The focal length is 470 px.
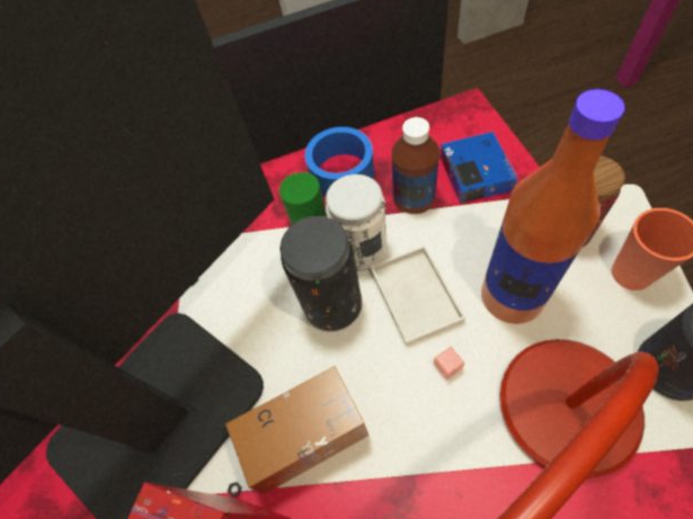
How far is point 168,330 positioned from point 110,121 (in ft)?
1.12

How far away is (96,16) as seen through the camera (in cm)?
27.6

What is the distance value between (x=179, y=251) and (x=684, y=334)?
46.8 centimetres

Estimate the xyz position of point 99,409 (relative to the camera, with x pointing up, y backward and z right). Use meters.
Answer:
(-0.131, -0.411, -0.215)

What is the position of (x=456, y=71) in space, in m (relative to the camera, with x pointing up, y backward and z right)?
(0.673, -1.694, 0.396)

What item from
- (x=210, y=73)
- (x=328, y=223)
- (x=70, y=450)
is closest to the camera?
(x=210, y=73)

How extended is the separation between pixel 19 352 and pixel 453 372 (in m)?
0.40

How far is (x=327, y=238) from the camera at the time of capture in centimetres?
47.2

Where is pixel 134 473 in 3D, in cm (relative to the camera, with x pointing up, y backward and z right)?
(-23.4, -51.5, -23.1)

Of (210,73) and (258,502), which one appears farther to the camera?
(258,502)

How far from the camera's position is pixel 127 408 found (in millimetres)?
443

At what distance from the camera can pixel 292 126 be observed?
0.88m

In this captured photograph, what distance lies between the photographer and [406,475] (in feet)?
1.62

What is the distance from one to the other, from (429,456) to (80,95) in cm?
45.1

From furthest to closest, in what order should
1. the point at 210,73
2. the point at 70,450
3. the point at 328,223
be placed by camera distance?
the point at 70,450, the point at 328,223, the point at 210,73

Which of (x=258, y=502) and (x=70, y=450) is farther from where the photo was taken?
(x=70, y=450)

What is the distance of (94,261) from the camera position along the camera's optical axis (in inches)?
14.24

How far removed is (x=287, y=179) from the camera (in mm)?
622

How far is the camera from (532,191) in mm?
395

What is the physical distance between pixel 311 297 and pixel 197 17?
0.27 metres

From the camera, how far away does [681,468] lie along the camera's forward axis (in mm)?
471

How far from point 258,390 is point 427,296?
0.761ft

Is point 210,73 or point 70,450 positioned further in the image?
point 70,450
